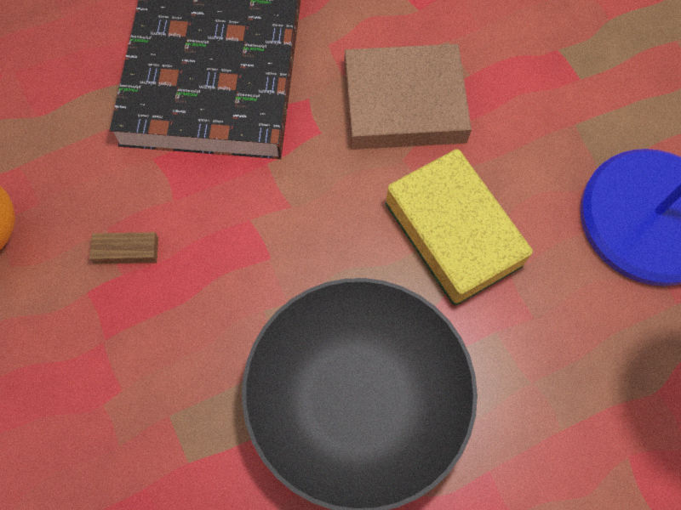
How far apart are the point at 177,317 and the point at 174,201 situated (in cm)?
10.1

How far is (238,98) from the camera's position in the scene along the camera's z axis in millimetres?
620

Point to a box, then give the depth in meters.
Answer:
[406, 96], 0.626 meters

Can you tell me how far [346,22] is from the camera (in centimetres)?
68.2

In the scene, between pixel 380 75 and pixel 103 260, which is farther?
pixel 380 75

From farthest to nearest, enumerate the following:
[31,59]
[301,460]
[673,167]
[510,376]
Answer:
[31,59]
[673,167]
[510,376]
[301,460]

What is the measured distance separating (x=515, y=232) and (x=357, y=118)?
16.2cm

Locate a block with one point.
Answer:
(123, 247)

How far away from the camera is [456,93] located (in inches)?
24.69

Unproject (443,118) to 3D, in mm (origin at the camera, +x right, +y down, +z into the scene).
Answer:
(86, -114, 618)

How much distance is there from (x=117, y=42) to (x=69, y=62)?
46 mm

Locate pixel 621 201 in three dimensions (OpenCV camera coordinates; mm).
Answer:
(228, -43, 599)

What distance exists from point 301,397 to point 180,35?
32.9 centimetres

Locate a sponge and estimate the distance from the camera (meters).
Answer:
(456, 226), 0.572 meters

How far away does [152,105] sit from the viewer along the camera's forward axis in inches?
24.25

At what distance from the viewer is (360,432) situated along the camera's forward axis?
1.787ft

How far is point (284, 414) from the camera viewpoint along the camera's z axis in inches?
21.33

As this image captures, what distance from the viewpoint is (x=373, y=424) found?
547mm

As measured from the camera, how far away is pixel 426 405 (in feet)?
1.80

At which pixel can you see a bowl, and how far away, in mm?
(359, 394), 554 mm

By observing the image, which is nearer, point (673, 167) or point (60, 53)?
point (673, 167)
